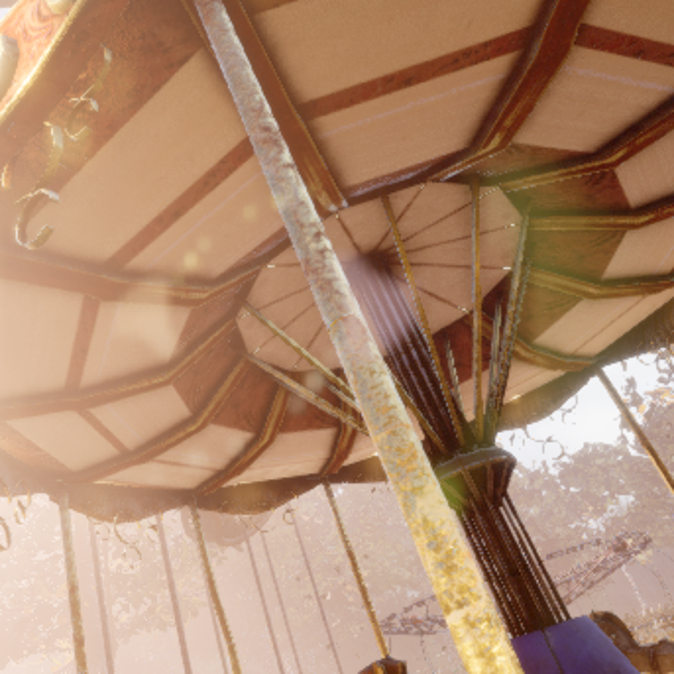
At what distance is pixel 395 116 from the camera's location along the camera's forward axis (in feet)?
11.4

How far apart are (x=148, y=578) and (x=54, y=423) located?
33.8 m

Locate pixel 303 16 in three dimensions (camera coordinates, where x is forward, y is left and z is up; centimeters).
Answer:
(278, 16, 144)

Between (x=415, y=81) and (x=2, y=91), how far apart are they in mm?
2010

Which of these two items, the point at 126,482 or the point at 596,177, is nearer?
the point at 596,177

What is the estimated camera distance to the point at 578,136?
4.29 metres

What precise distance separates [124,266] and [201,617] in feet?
253

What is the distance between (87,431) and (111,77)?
137 inches

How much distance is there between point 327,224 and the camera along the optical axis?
4.82 meters

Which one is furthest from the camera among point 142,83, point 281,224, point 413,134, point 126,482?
point 126,482

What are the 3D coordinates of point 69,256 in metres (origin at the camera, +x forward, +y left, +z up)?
(3.45, 1.57, 0.47)

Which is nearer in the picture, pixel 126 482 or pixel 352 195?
pixel 352 195

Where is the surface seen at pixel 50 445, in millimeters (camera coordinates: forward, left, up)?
(5316, 2570, -965)

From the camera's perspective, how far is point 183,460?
6.50 meters

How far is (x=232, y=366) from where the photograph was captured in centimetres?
594

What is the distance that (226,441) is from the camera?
6.57 meters

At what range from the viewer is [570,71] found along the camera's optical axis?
12.1ft

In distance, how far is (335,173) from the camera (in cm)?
373

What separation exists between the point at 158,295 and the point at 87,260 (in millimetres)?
567

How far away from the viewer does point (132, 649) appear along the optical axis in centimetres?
7280

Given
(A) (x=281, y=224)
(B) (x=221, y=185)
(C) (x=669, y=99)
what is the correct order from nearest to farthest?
(B) (x=221, y=185)
(A) (x=281, y=224)
(C) (x=669, y=99)

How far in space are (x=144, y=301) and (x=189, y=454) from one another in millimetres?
2910
